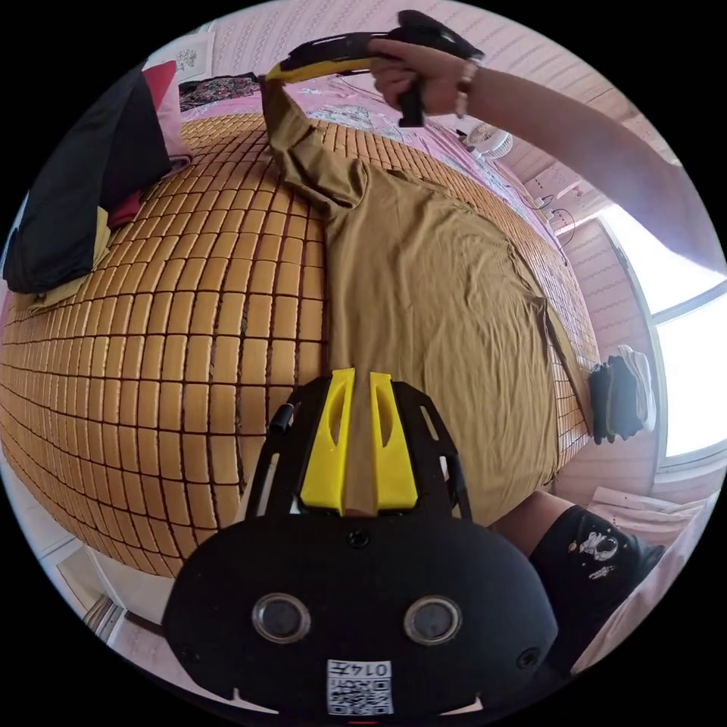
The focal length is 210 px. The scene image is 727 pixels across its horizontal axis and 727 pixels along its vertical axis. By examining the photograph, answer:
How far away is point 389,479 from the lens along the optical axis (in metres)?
0.067

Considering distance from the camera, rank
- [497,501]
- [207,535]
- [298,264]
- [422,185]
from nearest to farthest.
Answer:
[207,535] → [298,264] → [497,501] → [422,185]

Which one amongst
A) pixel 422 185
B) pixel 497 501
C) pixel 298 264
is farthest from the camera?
pixel 422 185

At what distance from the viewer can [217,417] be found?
153 mm

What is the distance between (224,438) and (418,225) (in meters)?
0.386

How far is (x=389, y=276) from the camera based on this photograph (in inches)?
9.68

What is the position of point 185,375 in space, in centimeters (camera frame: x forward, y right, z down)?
(14.7, -16.0, 0.3)

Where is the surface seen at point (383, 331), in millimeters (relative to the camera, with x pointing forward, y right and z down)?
(228, 18, -44)

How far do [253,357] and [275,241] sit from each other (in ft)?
0.439

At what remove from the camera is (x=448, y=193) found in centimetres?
36.7

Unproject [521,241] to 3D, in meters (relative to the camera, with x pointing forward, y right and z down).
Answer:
(0.507, 0.501, -0.423)

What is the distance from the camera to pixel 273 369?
0.181 meters

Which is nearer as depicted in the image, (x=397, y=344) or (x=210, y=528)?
(x=210, y=528)

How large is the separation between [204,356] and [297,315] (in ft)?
0.315

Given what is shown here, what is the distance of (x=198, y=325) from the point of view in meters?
0.157

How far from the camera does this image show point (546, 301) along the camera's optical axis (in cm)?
38.9

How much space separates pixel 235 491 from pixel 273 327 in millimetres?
151

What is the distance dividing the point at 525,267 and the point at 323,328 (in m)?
0.586

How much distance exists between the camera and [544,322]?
1.257 ft

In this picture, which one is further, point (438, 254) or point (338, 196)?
point (438, 254)

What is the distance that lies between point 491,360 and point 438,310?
0.117m

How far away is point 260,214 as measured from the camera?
196 millimetres
